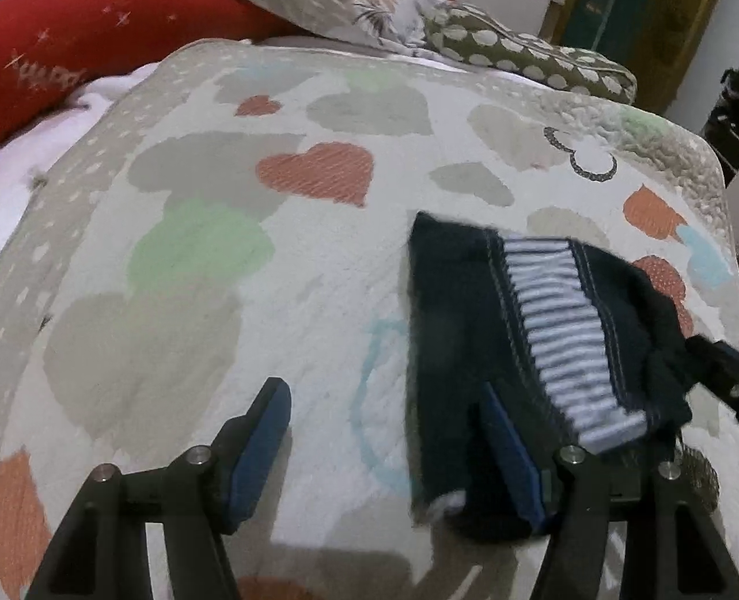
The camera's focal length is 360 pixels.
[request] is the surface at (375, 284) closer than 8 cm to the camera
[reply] nope
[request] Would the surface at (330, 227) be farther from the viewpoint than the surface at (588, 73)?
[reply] nope
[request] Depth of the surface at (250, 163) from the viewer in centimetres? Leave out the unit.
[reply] 25.1
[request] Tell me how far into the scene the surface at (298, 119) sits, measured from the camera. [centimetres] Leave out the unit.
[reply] 29.7
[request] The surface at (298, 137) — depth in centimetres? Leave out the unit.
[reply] 27.9
